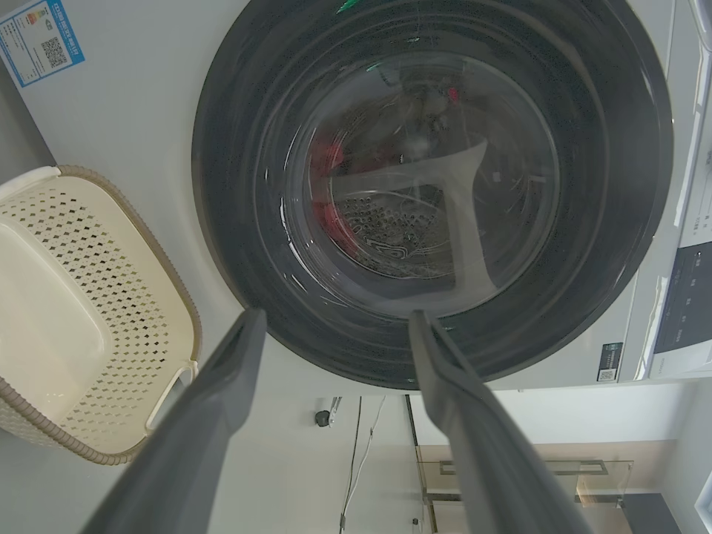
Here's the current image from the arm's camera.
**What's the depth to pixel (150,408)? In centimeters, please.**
38.0 cm

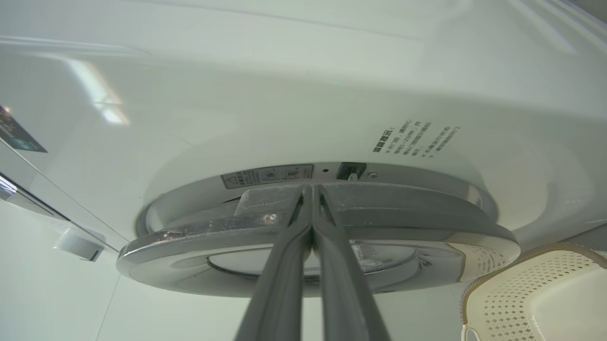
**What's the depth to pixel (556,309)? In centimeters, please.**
34.2 cm

